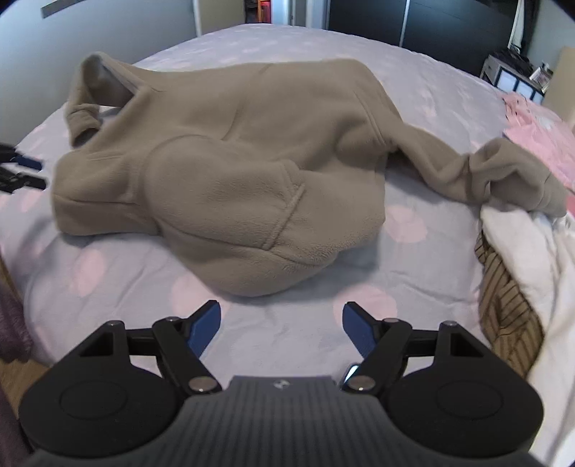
Is the distance from the camera to the spot at pixel (x=141, y=40) greater than the distance to the spot at pixel (x=346, y=162)?
A) Yes B) No
A
Say the depth of the spot at pixel (x=218, y=282).
A) 55.3 cm B) 217.3 cm C) 109.6 cm D) 27.9 cm
D
The spot at pixel (x=71, y=240) nearer to the lens than the spot at pixel (x=176, y=54)?
A) No B) Yes
B
Straight-line distance, the spot at pixel (x=176, y=54) to the spot at pixel (x=141, y=40)?
A) 69.2 cm B) 100.3 cm
B
Is the spot at pixel (x=272, y=176) at a shallower depth than the spot at pixel (x=281, y=72)?
A) Yes B) No
A
What distance separates the spot at pixel (x=71, y=240) from the spot at pixel (x=272, y=176)?
A) 64.7 cm B) 9.1 cm C) 33.6 cm D) 17.5 cm
C
What's the distance between the spot at pixel (x=218, y=282) and the spot at pixel (x=346, y=162)?
A) 46.3 cm B) 26.3 cm C) 15.0 cm D) 8.5 cm
B
